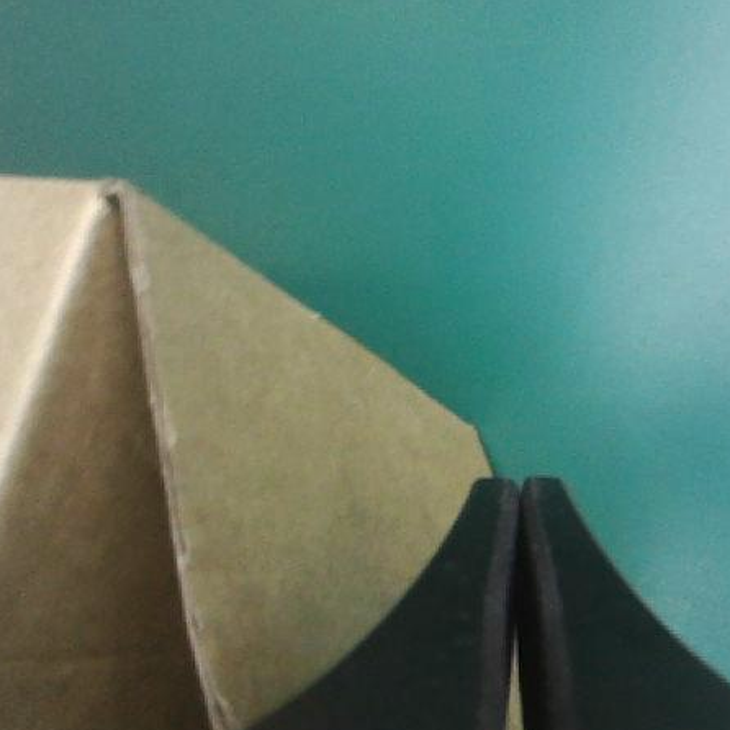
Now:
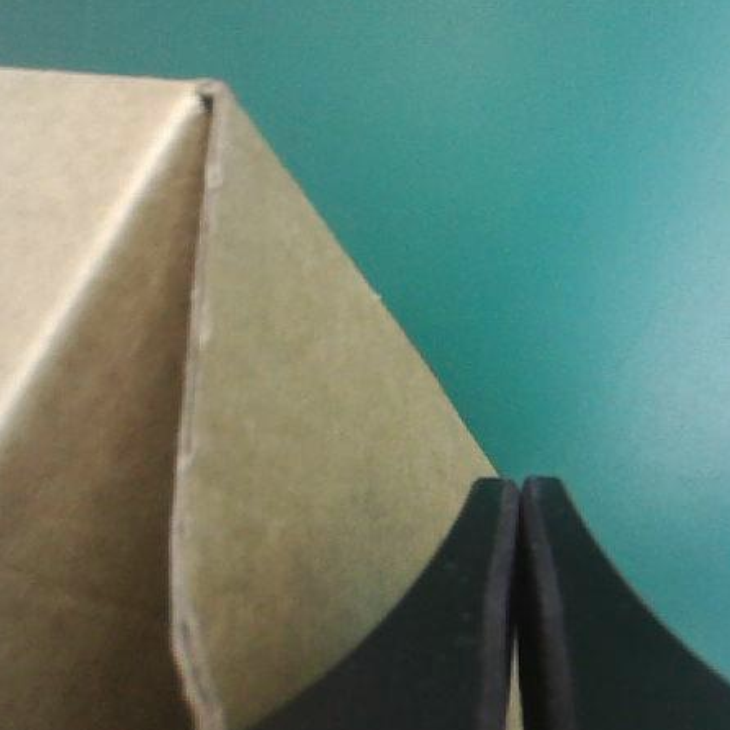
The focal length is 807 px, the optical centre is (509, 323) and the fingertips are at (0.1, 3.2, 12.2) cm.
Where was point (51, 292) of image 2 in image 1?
out of view
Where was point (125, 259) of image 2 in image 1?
[63, 370]
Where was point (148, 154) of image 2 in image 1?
[65, 264]
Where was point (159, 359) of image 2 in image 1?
[112, 442]
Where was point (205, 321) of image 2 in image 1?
[168, 424]
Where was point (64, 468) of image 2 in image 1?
[42, 564]
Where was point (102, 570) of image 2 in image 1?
[95, 633]
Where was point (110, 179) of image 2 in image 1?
[34, 293]
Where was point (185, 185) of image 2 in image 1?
[107, 284]
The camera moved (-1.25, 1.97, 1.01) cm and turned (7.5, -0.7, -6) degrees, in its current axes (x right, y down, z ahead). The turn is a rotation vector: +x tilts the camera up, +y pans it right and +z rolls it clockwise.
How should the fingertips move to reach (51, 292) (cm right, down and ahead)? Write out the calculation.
Match in image 1: out of view, so can't triangulate
Estimated depth ≈ 10.5 cm
Right of the camera = (x - centre x) * depth / focal length = (51 - 509) * 10.5 / 807 = -6.0 cm
Down from the camera = (y - centre y) * depth / focal length = (292 - 323) * 10.5 / 807 = -0.4 cm
From the fingertips = (right, down, depth) - fingertips = (-6.0, -0.4, 10.5) - (0.1, 3.2, 12.2) = (-6.1, -3.6, -1.7) cm
Would the fingertips close on that exact spot? no
